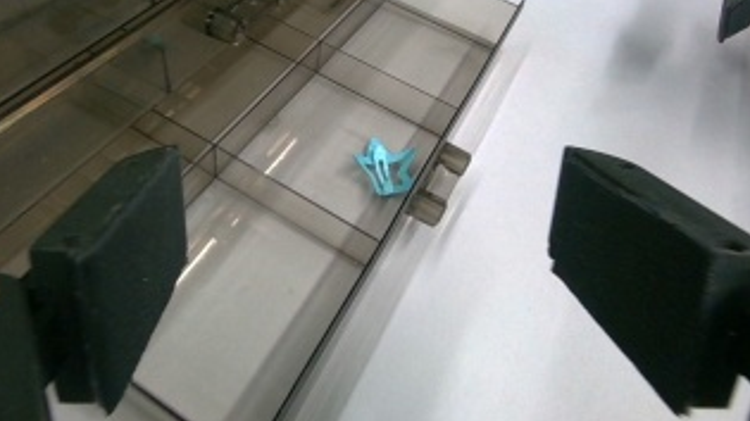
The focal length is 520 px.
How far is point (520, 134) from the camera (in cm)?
22.6
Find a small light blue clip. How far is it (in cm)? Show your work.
Position in the image: (386, 167)
Opposite edges: (360, 167), (410, 167)
Size in the image = 410 − 360 = 50 px
Physical size ≈ 2.0 cm
Depth = focal length × physical size / size in the image = 520 × 2.0 / 50 = 20.8 cm
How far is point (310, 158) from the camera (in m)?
0.203
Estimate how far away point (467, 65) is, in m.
0.251
